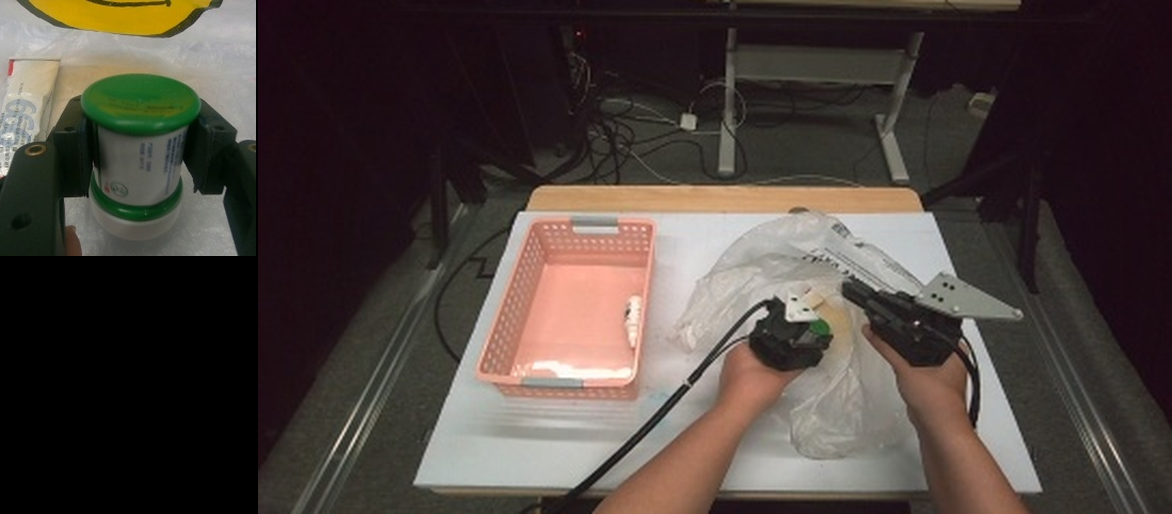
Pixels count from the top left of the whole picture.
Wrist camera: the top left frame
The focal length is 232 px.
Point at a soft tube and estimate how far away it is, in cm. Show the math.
Pixel: (21, 113)
Endpoints: (0, 117), (46, 126)
Apparent span = √((46 - 0)² + (126 - 117)²) = 47 px
Physical span ≈ 2.3 cm
Depth = focal length × physical span / apparent span = 232 × 2.3 / 47 = 11.4 cm
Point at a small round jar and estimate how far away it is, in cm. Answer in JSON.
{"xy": [139, 160], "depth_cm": 8.1}
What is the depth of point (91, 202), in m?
0.099
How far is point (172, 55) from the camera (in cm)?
16.7
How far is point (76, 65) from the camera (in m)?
0.154
